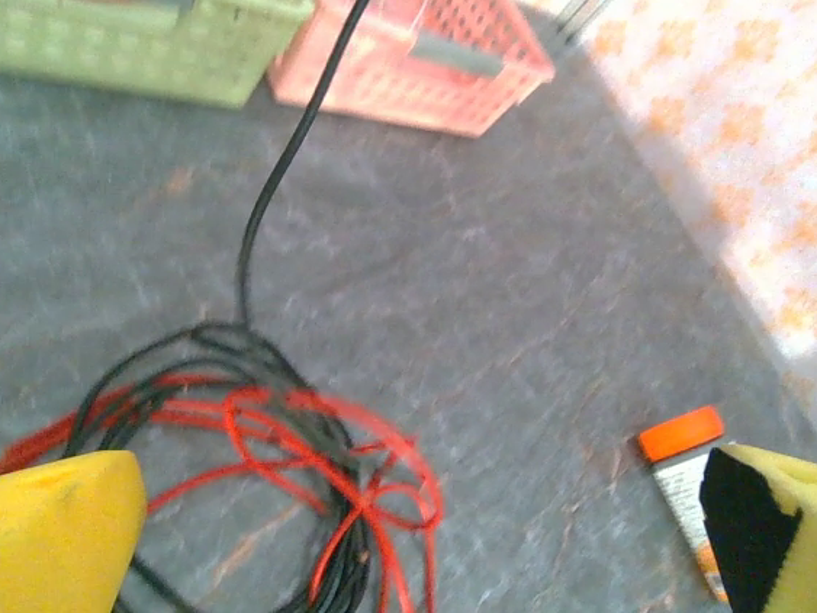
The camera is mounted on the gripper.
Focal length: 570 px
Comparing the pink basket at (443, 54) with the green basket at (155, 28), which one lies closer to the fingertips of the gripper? the green basket
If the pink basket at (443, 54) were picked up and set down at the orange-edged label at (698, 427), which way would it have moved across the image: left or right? right
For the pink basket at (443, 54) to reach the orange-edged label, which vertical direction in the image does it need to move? down
